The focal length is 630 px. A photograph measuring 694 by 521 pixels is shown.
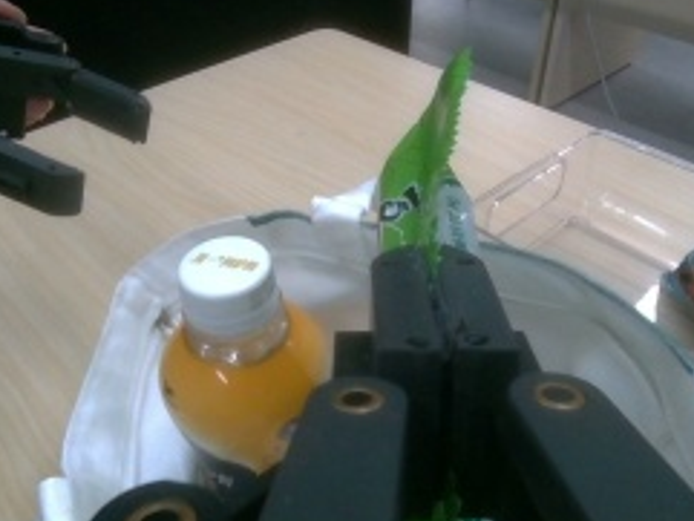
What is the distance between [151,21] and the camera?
4.300ft

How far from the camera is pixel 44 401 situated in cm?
36.6

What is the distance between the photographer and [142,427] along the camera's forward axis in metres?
0.273

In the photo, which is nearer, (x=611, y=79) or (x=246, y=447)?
(x=246, y=447)

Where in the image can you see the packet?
(421, 174)

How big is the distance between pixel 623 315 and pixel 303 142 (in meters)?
0.416

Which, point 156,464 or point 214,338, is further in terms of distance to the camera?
point 156,464

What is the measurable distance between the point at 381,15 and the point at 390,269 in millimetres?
1574

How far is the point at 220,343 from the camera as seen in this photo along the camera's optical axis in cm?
19.7

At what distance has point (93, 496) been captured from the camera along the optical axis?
0.233 m

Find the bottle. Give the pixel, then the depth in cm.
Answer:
(234, 352), 20.0 cm

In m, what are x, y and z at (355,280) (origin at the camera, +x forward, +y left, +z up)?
(0.307, -0.004, -0.010)

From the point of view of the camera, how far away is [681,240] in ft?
1.515

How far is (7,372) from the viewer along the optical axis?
38.2 cm

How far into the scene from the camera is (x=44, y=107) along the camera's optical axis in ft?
1.070

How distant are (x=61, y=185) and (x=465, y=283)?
21.1 centimetres

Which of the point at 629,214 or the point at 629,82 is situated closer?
the point at 629,214

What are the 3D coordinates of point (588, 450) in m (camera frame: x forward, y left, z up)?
(0.061, -0.024, -0.019)

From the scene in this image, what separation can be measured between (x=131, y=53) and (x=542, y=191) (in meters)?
1.067
